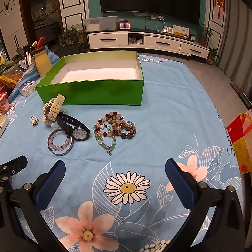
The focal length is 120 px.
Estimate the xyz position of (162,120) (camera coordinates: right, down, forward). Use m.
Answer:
(0.083, -0.012, 0.265)

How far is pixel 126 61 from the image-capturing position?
381 mm

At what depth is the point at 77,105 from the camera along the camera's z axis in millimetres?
289

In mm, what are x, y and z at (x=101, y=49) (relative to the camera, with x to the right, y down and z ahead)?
(-361, -1208, 1575)

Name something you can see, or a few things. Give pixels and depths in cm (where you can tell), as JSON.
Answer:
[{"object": "small flower brooch", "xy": [34, 121], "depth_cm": 24.1}, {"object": "metal bangle", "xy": [60, 142]}, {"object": "black watch", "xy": [74, 127], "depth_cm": 21.0}, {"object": "red-and-yellow bag", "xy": [245, 141]}, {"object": "open green box", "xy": [90, 93], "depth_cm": 25.9}, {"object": "cream watch", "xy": [52, 110], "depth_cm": 21.6}]

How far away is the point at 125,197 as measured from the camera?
0.553ft

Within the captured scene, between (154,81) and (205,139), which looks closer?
(205,139)

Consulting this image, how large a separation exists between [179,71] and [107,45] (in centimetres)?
154.9

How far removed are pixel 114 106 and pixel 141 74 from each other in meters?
0.103

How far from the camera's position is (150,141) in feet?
0.764

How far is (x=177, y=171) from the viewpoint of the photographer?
8.7 centimetres

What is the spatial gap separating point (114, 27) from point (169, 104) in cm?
171.2

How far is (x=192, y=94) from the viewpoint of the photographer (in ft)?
1.097

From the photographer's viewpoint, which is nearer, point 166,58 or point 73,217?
point 73,217

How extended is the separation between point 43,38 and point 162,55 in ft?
5.925

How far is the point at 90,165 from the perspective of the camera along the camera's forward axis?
19.9cm

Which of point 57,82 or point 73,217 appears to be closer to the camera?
point 73,217

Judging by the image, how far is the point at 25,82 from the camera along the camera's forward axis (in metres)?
0.334
